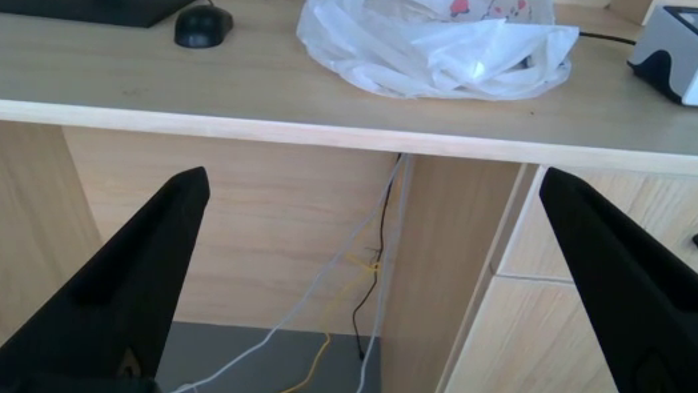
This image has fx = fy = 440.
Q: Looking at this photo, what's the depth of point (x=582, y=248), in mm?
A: ~112 millimetres
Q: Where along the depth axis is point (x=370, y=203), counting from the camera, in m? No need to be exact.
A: ~0.99 metres
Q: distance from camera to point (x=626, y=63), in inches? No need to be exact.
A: ~21 inches
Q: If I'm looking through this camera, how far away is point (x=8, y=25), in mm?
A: ~486 millimetres
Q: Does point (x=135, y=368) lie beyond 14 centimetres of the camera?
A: no
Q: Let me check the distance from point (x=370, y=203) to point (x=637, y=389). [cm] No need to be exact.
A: ~90 centimetres
